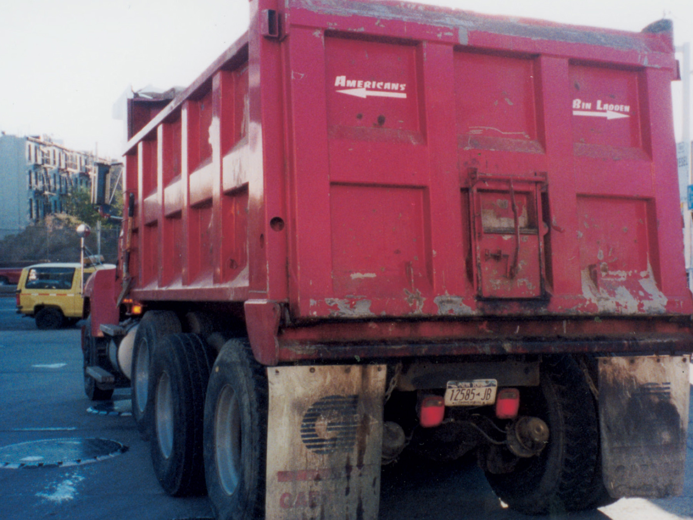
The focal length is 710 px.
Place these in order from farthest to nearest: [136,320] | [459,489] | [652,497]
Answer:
[136,320] > [459,489] > [652,497]

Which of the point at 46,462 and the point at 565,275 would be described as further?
the point at 46,462

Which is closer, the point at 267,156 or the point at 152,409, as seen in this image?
the point at 267,156

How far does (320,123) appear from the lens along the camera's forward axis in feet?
11.6

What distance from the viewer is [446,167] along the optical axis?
3728mm

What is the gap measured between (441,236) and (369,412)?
0.96m

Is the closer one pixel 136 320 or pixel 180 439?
pixel 180 439

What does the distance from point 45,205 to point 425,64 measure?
2780 inches

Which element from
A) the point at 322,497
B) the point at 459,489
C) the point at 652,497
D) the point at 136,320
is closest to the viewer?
the point at 322,497

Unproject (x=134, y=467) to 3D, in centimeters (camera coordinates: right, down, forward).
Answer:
(-173, 169, 581)

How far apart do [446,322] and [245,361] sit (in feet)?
3.49

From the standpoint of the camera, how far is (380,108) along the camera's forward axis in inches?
147

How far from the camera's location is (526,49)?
157 inches

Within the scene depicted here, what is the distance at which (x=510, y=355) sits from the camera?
13.0 feet

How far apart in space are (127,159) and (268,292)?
485cm

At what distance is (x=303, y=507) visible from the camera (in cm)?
338

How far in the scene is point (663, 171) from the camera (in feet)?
13.7

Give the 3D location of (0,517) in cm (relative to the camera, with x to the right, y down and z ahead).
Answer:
(-222, 165, 457)

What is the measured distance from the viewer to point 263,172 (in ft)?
11.5

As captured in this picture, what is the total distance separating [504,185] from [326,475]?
1.77 metres

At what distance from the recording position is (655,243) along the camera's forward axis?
4.12m

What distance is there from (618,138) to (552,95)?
1.78 ft

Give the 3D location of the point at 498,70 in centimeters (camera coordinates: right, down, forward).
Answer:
(86, -106, 401)
